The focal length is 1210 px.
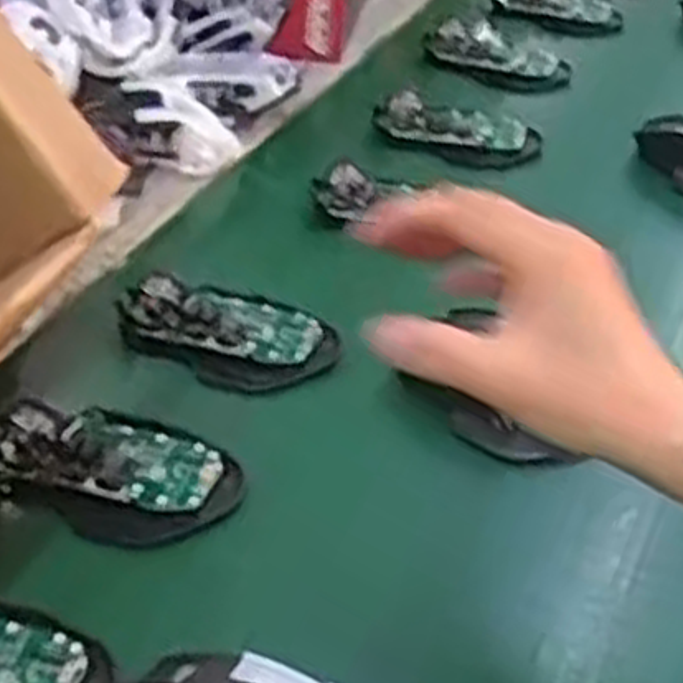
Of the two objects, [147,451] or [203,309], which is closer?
[147,451]

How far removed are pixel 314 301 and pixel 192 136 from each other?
16.7 cm

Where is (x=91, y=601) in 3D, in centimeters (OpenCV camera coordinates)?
(-10.1, 10.6, 50.2)

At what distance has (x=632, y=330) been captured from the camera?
41.1cm

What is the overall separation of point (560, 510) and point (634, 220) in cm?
30.7

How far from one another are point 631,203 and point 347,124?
8.61 inches

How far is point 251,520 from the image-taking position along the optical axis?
0.542 metres

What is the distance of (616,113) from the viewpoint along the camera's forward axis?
0.888m

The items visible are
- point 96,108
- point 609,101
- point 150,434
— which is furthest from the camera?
point 609,101

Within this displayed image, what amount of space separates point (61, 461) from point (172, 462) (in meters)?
0.047

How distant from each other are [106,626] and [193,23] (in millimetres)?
515

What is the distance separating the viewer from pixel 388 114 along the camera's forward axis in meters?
0.850

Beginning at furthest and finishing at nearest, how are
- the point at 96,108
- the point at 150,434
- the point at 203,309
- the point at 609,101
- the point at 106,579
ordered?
the point at 609,101 > the point at 96,108 > the point at 203,309 > the point at 150,434 > the point at 106,579

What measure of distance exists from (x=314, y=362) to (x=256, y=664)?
214 mm

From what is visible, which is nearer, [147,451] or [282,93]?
[147,451]

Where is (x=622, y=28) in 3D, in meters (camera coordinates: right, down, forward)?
(0.240, -0.266, 1.024)

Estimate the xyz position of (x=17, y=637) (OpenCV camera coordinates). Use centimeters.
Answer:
(-12.3, 11.3, 47.3)

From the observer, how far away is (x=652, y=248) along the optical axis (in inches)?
30.71

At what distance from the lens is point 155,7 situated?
864 millimetres

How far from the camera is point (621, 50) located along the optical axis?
99.4 cm

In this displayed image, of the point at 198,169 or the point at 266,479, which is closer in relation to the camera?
the point at 266,479

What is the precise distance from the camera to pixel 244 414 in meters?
0.596

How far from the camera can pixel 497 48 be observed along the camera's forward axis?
0.980 metres
